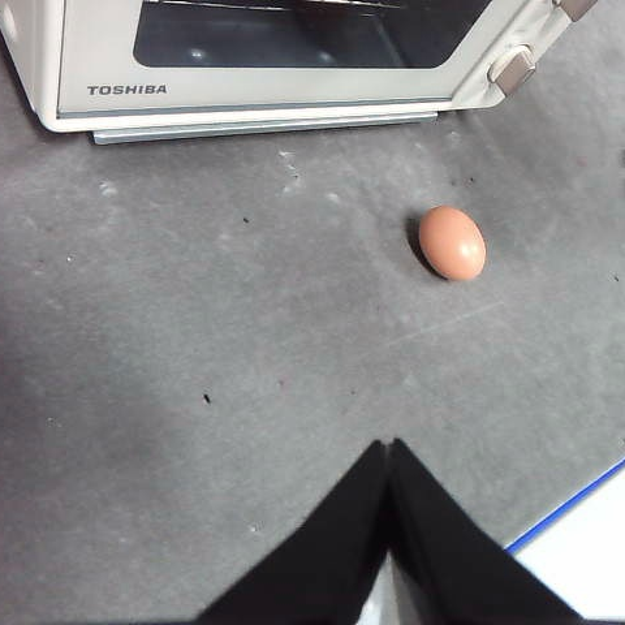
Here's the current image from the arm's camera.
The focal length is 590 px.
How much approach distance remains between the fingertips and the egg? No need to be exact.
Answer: 312 millimeters
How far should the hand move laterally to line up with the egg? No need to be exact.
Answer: right: 46 millimeters
